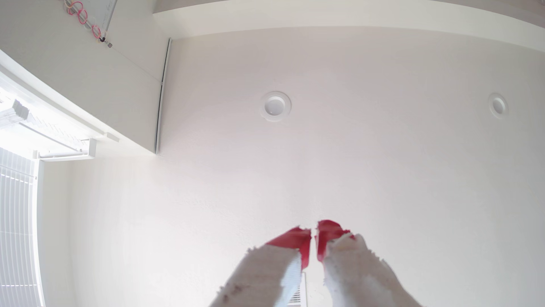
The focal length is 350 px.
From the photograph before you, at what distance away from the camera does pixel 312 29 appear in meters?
0.76

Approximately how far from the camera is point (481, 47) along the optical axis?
0.71m

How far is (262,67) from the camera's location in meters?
0.75

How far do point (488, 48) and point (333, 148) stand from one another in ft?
1.63

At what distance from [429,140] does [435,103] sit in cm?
8.6

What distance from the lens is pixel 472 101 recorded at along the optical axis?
26.91 inches

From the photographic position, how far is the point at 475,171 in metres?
0.65

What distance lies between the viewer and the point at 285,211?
679mm

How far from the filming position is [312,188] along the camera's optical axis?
68.3 centimetres

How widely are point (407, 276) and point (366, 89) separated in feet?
1.31

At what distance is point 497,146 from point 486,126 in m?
0.05

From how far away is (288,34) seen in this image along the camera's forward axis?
2.502ft

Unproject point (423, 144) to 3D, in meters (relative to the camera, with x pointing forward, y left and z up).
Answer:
(0.677, -0.283, 0.034)

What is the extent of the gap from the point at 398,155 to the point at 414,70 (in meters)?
0.20

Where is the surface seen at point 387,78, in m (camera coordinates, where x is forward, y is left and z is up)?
(0.714, -0.219, 0.177)

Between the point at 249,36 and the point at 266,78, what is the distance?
0.12 meters

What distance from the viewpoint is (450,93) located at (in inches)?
27.27

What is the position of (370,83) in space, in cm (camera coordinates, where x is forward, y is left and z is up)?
(71.5, -17.8, 16.3)
